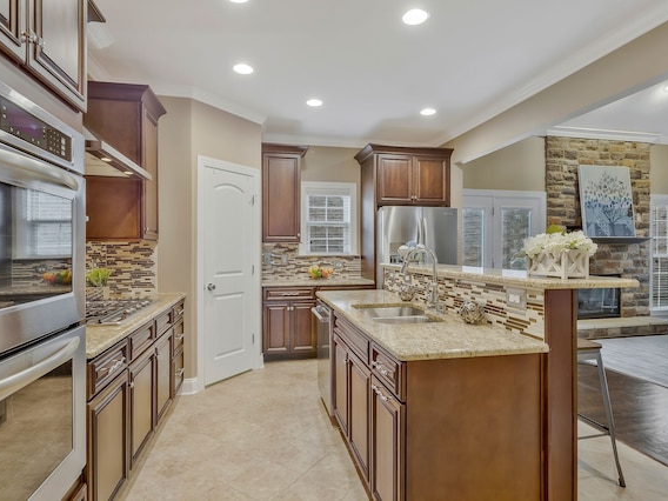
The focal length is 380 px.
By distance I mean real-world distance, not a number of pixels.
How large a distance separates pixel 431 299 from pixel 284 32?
82.1 inches

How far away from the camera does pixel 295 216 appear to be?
455cm

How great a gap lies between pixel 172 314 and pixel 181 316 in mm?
328

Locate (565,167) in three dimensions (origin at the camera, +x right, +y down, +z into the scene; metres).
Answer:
(3.61, -1.30, 5.99)

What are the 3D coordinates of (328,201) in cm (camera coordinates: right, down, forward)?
(-8, -67, 518)

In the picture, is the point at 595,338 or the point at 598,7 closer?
the point at 598,7

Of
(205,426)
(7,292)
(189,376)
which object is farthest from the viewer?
(189,376)

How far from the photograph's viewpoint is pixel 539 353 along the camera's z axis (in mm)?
1678

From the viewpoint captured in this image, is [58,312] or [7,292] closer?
[7,292]

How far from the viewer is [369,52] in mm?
2850

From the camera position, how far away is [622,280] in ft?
5.55

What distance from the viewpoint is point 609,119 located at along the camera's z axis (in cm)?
525

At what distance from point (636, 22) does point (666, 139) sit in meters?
5.17

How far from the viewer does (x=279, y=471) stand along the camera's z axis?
225 centimetres

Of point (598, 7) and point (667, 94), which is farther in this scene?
point (667, 94)

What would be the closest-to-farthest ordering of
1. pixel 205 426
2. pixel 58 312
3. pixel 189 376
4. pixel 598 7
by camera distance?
1. pixel 58 312
2. pixel 598 7
3. pixel 205 426
4. pixel 189 376

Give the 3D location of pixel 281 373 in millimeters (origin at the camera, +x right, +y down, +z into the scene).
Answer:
(-556, 1296, 3971)

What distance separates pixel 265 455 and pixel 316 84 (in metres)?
2.99

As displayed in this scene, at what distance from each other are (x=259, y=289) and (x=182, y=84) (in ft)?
6.95

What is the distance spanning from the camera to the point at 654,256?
6.45 meters

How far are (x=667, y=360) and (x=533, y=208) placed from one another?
99.9 inches

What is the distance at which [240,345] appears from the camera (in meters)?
3.88

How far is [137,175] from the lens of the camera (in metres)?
2.77
